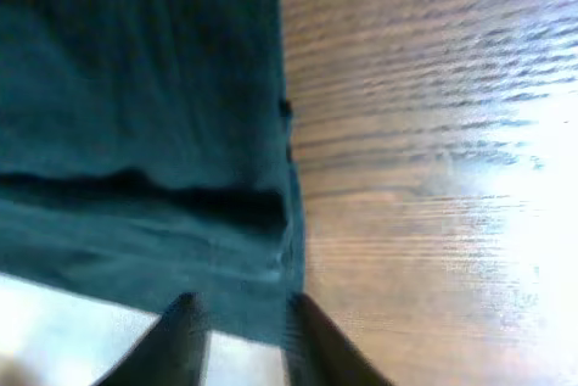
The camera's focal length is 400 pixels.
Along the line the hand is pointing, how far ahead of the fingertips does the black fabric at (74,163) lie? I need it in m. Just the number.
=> 0.063
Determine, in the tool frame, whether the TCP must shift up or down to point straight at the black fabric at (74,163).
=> up
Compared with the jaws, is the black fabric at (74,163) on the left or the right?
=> left
